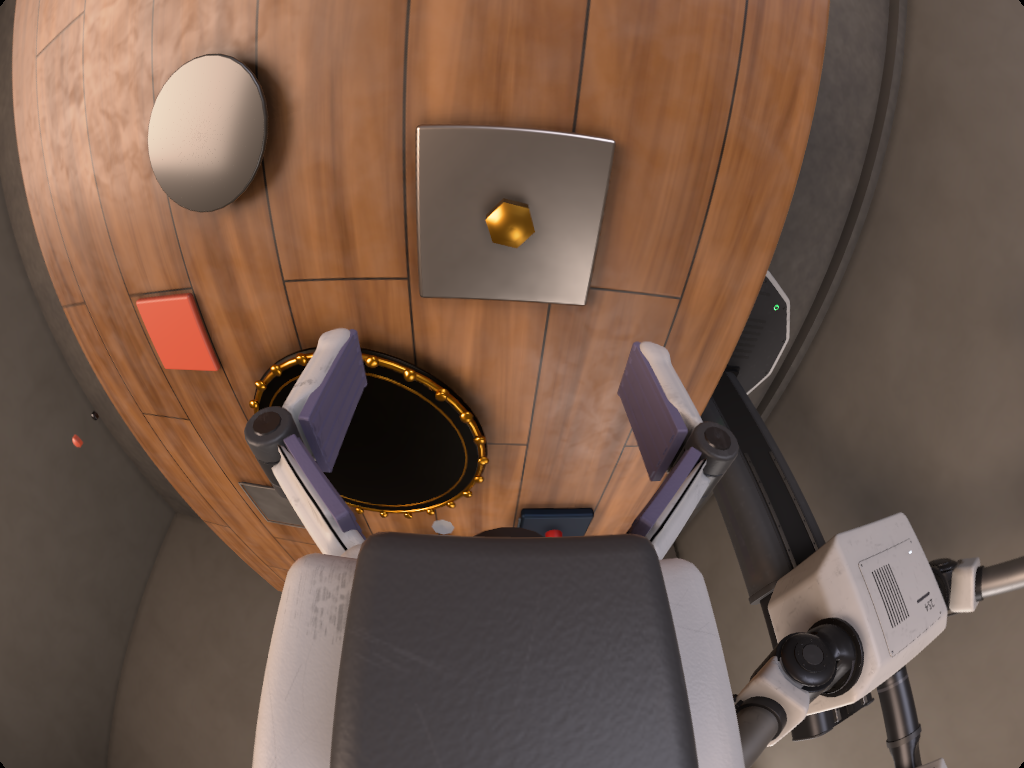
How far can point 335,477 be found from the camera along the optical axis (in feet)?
1.473

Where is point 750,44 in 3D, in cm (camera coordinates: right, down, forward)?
(17.9, -25.5, 16.6)

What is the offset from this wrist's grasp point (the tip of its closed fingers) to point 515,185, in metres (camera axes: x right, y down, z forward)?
(0.009, -0.131, 0.109)

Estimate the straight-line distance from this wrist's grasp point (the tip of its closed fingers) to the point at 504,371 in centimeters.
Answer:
23.5

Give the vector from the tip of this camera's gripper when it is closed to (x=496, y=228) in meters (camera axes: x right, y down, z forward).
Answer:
(-0.005, -0.099, 0.114)

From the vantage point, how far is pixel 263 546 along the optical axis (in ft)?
2.221

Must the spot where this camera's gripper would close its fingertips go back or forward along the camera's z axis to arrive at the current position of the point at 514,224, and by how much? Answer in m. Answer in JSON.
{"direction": "forward", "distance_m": 0.111}

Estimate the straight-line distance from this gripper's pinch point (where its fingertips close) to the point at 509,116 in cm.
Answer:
19.6

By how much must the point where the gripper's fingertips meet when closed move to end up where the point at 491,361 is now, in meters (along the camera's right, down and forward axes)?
(-0.013, -0.013, 0.226)

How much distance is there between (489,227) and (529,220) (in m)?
0.028

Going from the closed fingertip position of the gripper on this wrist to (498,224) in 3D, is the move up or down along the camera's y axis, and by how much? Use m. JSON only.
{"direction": "up", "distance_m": 0.101}

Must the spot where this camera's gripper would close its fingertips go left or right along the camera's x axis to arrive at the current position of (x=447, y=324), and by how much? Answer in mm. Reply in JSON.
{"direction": "left", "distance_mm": 51}

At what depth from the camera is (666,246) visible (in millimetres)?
287

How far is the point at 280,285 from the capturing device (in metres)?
0.297

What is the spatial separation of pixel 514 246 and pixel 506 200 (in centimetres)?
3.4

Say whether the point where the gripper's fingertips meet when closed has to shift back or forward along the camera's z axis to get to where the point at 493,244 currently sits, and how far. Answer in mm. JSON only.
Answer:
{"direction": "forward", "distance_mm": 138}

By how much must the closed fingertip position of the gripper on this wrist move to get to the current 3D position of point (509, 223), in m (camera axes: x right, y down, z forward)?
(0.004, -0.101, 0.110)

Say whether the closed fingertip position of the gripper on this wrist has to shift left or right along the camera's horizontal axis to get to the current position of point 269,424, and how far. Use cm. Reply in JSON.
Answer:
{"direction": "left", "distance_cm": 5.7}

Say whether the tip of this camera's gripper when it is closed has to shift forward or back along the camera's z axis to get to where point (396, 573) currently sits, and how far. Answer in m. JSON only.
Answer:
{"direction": "back", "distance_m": 0.104}

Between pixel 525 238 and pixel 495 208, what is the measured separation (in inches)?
1.19
